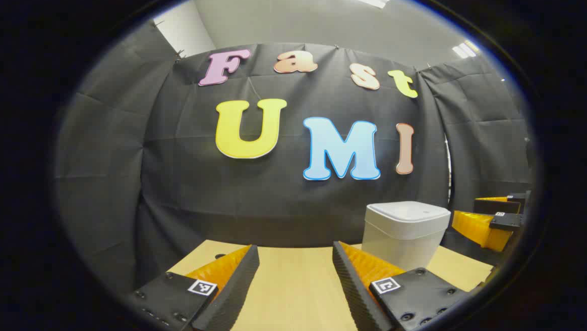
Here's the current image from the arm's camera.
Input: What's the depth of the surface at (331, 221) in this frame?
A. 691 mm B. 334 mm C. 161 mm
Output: A
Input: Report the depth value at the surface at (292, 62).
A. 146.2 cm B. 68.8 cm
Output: B
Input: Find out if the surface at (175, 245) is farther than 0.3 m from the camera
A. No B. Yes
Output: B
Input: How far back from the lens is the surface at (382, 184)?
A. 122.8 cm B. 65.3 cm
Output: B
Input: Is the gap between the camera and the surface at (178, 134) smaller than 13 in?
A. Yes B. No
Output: B
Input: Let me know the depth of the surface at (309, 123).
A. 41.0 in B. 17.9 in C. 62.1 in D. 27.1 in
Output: D
